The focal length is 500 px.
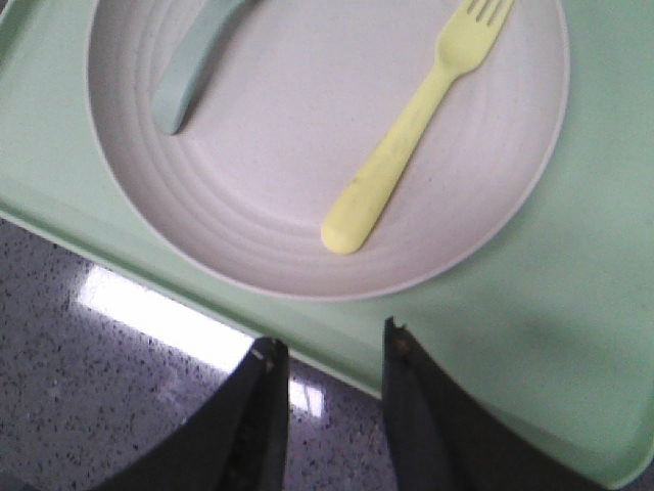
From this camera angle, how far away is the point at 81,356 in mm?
252

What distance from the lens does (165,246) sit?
0.834 ft

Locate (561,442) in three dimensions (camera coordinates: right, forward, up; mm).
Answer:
(111, 237, -97)

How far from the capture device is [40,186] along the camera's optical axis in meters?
0.260

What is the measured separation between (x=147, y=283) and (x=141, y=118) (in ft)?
0.269

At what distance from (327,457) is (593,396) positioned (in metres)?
0.129

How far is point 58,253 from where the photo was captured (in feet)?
0.851

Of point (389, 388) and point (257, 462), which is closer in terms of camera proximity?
point (257, 462)

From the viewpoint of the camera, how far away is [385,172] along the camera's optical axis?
24.4cm

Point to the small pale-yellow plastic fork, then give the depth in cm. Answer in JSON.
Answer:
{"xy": [414, 136], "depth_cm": 24.8}

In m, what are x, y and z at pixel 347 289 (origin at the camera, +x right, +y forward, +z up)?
(0.011, 0.224, -0.025)

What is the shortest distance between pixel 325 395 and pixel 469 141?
145 millimetres

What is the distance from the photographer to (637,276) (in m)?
0.245

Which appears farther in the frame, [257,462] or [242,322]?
[242,322]

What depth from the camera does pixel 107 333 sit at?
0.253 metres

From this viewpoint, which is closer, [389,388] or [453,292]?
[389,388]

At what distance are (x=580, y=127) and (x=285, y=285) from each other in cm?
16.8

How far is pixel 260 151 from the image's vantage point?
0.256 meters
